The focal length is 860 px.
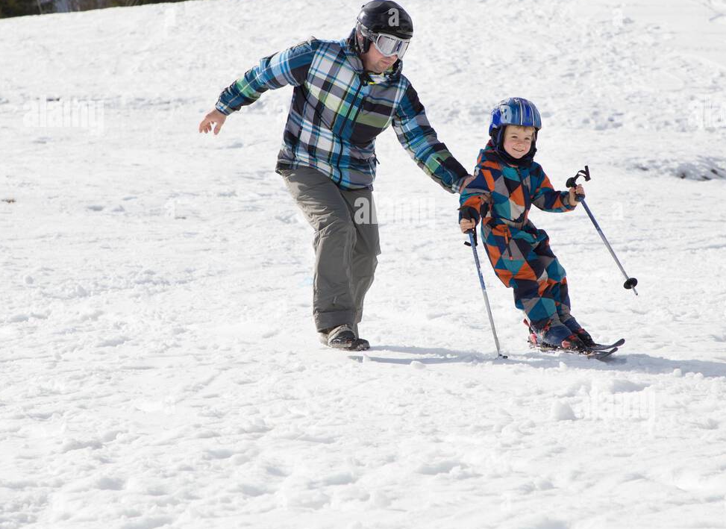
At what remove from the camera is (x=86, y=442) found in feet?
10.4

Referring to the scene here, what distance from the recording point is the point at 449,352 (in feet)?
14.6

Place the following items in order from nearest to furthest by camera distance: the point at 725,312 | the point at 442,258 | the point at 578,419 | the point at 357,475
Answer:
the point at 357,475 → the point at 578,419 → the point at 725,312 → the point at 442,258

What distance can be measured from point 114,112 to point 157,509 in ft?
47.6

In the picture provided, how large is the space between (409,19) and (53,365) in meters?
2.47

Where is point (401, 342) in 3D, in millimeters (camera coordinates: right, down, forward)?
(214, 425, 4727)

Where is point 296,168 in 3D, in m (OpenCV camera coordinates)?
(-0.35, -0.52, 4.61)

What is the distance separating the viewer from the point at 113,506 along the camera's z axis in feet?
8.40

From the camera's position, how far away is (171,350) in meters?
4.61

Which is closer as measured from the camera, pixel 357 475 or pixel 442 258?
pixel 357 475

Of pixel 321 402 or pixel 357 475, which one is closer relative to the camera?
pixel 357 475

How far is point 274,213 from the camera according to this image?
967cm

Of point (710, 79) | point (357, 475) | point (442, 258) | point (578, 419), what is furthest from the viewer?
point (710, 79)

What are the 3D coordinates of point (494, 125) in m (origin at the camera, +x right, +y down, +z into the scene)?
(0.69, -0.73, 4.47)

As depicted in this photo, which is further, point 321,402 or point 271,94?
point 271,94

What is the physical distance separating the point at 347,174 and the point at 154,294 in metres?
2.25

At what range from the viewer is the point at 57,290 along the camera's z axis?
20.4ft

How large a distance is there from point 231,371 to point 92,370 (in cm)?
68

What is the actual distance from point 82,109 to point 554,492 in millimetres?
15112

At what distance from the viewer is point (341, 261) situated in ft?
14.5

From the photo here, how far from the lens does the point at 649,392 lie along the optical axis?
3.62m

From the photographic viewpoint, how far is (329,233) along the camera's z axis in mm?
4390

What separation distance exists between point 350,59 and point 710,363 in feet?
7.59
